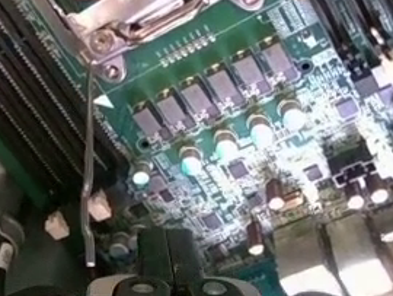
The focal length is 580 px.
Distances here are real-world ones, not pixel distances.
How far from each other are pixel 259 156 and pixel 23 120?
0.093 meters

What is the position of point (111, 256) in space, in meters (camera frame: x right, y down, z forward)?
(-0.037, 0.046, 0.252)

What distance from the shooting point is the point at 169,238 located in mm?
146

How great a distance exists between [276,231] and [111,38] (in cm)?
10.5

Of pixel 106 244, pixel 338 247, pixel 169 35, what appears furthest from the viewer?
pixel 106 244

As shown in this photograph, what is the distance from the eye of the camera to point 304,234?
23.6cm

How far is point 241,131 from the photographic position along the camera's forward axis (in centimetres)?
22.1

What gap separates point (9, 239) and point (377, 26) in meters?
0.155

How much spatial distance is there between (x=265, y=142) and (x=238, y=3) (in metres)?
0.053

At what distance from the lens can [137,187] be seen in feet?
0.772

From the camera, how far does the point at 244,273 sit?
0.254 metres

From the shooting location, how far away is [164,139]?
0.223 meters

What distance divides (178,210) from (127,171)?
30 mm

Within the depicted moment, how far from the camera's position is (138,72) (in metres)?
0.210

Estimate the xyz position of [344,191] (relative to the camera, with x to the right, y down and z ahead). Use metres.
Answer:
(0.056, 0.016, 0.231)

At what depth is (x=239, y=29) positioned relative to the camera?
0.658 feet

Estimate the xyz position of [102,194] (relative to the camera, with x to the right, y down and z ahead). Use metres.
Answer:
(-0.036, 0.018, 0.221)

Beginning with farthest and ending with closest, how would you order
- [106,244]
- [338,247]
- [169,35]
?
[106,244]
[338,247]
[169,35]

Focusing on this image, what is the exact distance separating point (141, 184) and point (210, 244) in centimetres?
4.1

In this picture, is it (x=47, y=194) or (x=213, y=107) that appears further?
(x=47, y=194)

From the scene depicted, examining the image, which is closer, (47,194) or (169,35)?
(169,35)

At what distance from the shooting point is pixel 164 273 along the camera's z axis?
12.6cm
